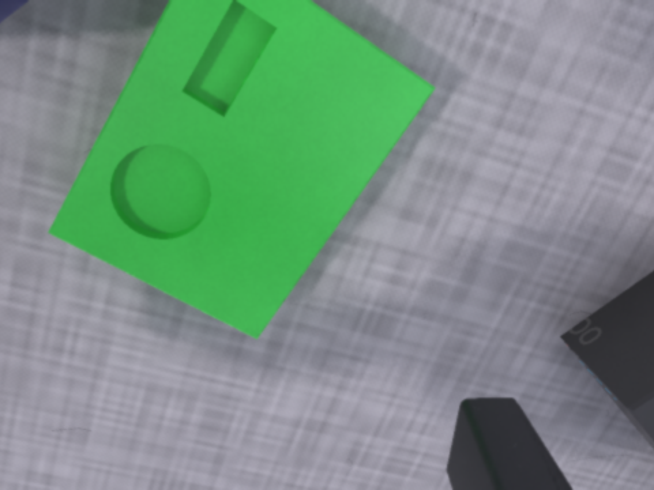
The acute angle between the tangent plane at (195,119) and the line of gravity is 90°.
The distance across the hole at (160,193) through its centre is 19 millimetres.
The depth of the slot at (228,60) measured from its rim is 5 millimetres.
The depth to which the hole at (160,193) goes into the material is 3 millimetres.
